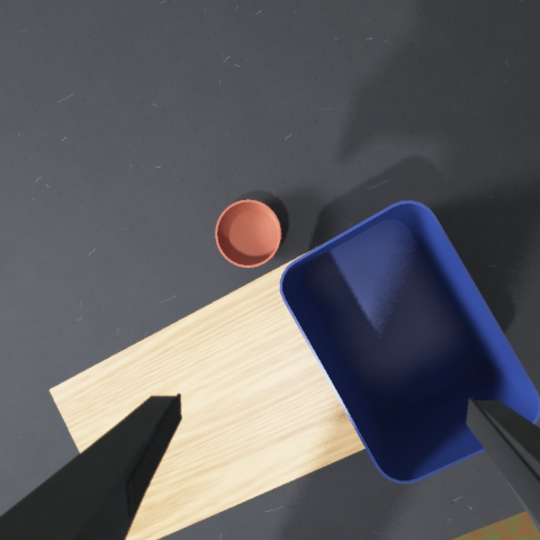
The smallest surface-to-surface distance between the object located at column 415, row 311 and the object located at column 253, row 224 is 0.03 m.
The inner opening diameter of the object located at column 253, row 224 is 0.06 m.
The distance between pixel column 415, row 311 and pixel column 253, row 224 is 0.19 m.
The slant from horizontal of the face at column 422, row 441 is 90°.
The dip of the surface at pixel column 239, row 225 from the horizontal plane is 1°.
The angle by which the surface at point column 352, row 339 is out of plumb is 90°.
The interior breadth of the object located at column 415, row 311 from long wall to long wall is 0.12 m.
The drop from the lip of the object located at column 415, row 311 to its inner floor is 0.12 m.
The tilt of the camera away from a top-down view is 12°.
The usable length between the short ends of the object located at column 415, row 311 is 0.18 m.
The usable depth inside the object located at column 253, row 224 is 0.02 m.
